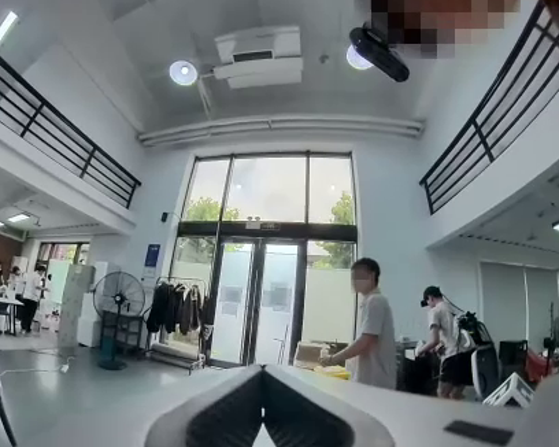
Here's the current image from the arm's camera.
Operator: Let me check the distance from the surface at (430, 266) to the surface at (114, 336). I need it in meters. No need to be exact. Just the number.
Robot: 5.6
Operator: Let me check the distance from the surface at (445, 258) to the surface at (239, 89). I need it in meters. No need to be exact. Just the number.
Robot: 5.3
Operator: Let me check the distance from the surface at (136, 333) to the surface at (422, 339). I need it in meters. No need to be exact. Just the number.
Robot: 5.0
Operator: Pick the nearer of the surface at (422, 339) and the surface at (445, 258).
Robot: surface at (422, 339)
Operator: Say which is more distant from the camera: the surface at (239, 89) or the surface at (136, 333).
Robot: surface at (239, 89)
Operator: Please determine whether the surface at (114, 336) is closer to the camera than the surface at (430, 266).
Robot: Yes.
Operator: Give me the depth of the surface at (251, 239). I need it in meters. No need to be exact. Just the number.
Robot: 3.9
